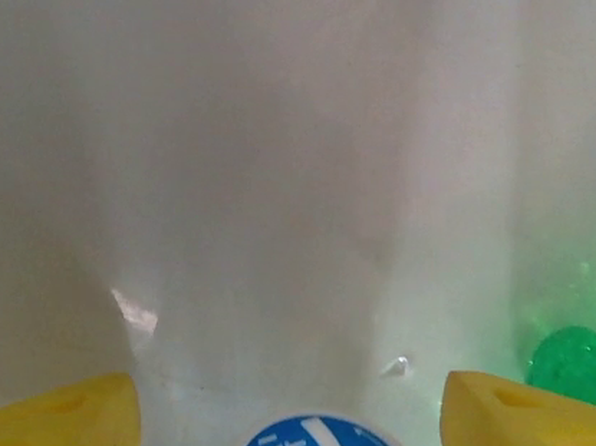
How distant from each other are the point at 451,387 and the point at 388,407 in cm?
3.6

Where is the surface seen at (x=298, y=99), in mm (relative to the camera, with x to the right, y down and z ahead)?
(0, -19, 86)

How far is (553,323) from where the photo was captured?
12.9 centimetres

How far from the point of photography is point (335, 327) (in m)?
0.108

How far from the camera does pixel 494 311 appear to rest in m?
0.121

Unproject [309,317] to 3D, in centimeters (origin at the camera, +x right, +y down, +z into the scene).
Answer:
(0.2, 1.7, 10.5)

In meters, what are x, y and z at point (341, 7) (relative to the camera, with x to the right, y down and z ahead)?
(0.006, -0.032, 0.082)

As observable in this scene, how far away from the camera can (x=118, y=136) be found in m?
0.079

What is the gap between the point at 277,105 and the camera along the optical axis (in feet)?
0.279

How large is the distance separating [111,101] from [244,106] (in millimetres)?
19

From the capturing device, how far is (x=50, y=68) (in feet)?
0.237

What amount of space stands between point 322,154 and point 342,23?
2.1 cm

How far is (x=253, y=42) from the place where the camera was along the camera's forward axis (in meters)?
0.080

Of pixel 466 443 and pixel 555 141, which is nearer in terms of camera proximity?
pixel 466 443

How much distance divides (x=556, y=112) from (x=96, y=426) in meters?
0.092

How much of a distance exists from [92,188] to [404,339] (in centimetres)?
6.8

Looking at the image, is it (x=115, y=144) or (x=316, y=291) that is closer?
(x=115, y=144)

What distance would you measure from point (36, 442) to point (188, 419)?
0.131 feet

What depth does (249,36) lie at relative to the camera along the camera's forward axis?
0.079 m

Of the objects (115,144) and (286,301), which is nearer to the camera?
(115,144)

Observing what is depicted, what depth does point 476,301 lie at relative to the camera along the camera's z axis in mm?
118
